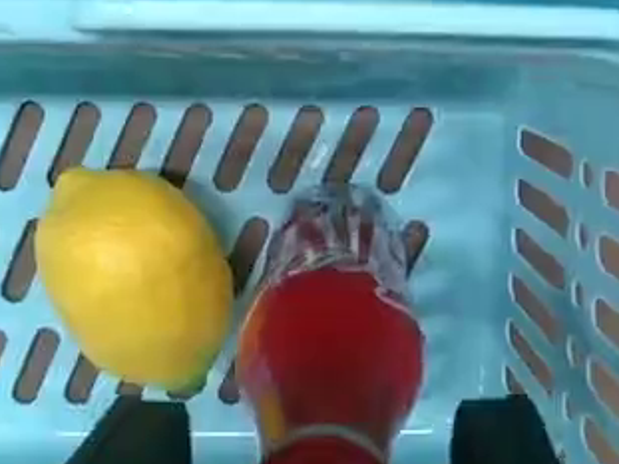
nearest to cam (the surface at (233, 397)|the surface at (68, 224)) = surface at (68, 224)
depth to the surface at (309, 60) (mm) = 296
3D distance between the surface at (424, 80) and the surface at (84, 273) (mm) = 144
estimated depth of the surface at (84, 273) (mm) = 267
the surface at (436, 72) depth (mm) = 293
